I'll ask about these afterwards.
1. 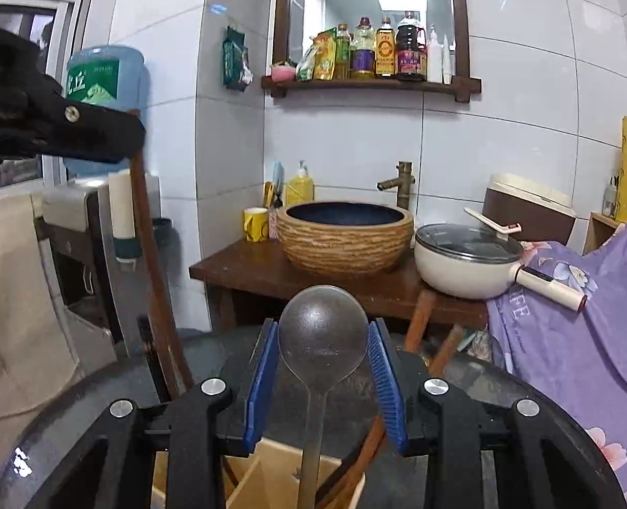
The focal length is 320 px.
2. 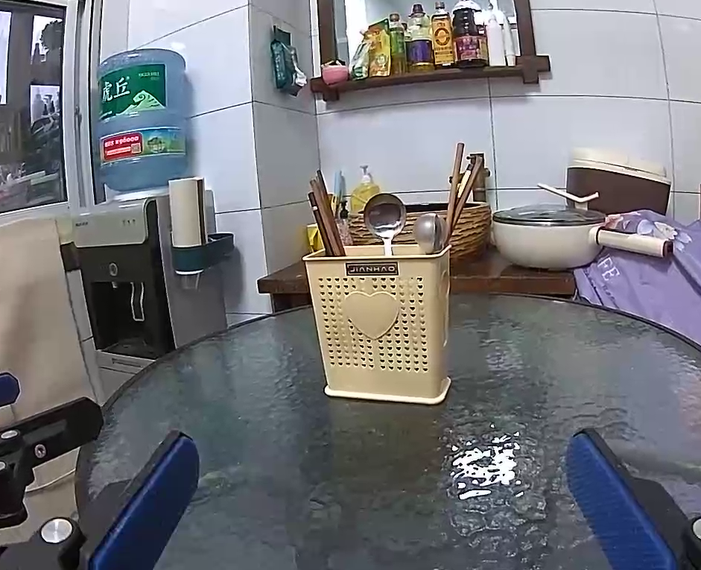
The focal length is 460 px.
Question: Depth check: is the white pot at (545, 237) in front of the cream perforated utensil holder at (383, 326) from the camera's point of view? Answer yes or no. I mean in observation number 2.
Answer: no

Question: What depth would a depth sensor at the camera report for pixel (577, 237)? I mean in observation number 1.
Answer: 0.872 m

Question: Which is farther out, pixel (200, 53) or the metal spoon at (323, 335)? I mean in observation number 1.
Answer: pixel (200, 53)

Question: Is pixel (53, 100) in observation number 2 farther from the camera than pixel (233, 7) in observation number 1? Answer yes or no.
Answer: yes

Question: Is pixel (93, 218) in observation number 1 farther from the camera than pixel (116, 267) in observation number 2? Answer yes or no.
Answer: no

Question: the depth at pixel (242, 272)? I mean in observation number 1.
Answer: 0.845 m

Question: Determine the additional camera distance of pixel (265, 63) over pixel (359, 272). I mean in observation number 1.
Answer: 0.280 m

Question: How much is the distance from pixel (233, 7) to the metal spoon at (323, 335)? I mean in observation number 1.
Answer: 1.112 m

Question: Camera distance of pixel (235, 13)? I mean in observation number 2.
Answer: 1.123 m

